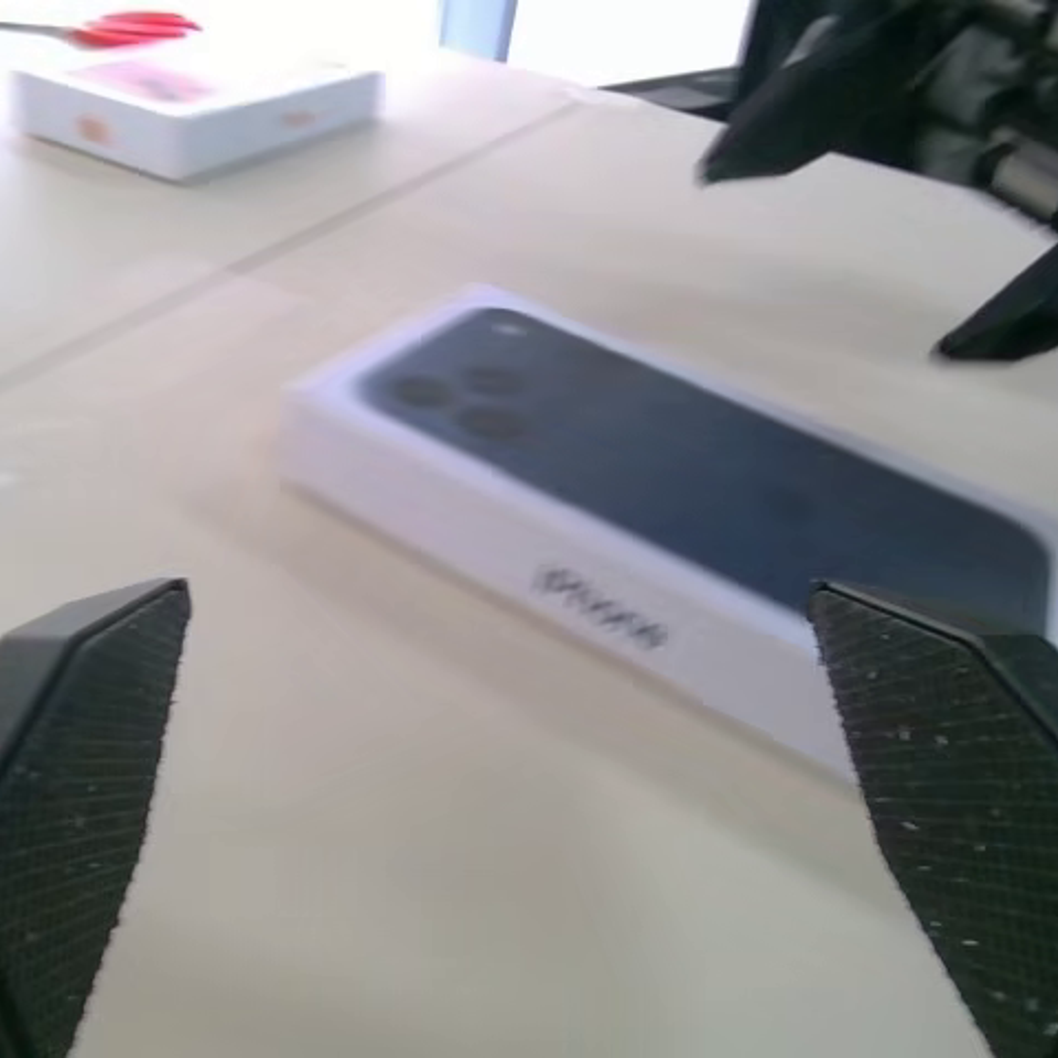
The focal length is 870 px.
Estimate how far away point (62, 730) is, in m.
0.069
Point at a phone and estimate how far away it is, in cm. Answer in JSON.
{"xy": [770, 479], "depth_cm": 20.1}
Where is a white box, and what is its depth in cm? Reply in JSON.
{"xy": [173, 111], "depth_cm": 33.3}
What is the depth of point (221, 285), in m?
0.283
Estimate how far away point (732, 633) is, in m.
0.162
